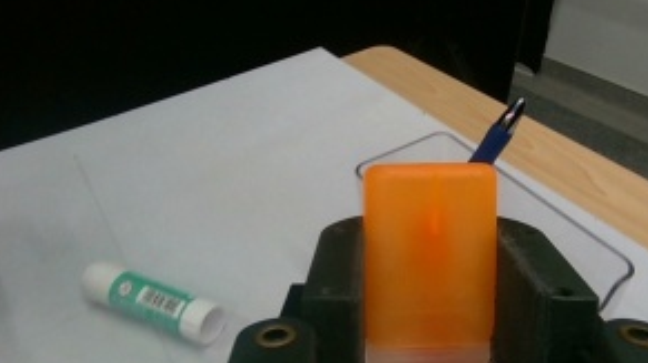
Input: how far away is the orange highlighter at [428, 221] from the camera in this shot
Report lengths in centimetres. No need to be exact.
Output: around 9 cm
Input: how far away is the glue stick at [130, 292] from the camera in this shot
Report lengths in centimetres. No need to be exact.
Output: around 30 cm
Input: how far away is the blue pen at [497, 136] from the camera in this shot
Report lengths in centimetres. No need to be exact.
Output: around 23 cm
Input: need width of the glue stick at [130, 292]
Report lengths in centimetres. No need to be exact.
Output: around 2 cm
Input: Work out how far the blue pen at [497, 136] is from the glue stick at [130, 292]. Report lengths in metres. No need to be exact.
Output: around 0.23 m
